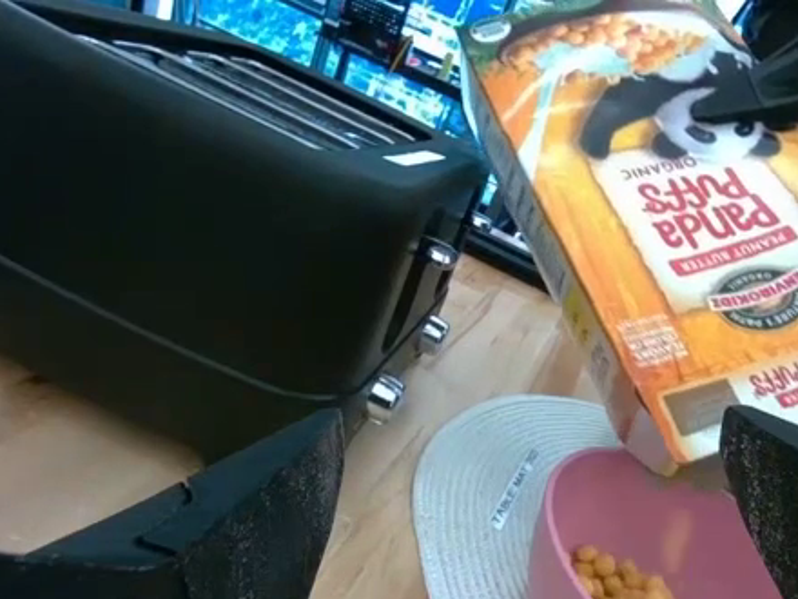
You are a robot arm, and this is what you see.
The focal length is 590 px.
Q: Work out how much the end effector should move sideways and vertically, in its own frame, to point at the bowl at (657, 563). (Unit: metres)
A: It's 0.087 metres to the right and 0.175 metres down in the gripper's frame.
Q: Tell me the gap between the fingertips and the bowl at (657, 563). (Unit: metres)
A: That's about 0.255 metres.
